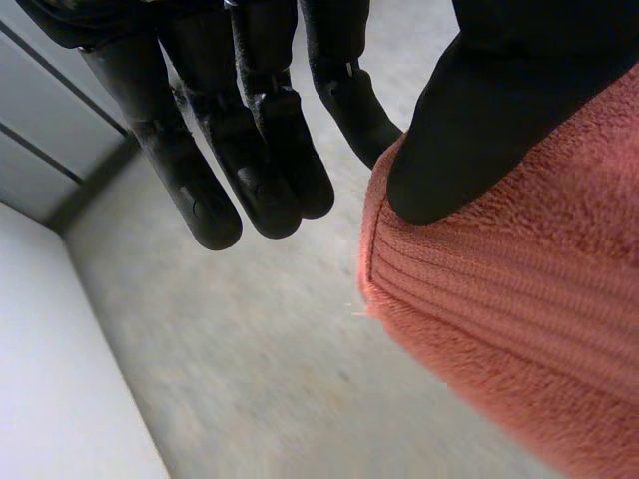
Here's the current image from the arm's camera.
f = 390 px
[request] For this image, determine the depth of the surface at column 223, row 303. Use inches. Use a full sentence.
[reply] The camera is separated from the surface at column 223, row 303 by 29.3 in.
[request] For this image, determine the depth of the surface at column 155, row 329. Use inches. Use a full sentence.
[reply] The camera is separated from the surface at column 155, row 329 by 31.1 in.
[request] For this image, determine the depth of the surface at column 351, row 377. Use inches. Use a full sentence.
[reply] The camera is separated from the surface at column 351, row 377 by 21.9 in.
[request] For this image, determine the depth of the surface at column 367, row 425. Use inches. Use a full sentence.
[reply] The camera is separated from the surface at column 367, row 425 by 20.2 in.
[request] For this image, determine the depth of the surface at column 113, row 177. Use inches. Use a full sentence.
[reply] The camera is separated from the surface at column 113, row 177 by 48.2 in.
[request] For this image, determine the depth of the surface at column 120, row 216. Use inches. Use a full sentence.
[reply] The camera is separated from the surface at column 120, row 216 by 42.9 in.
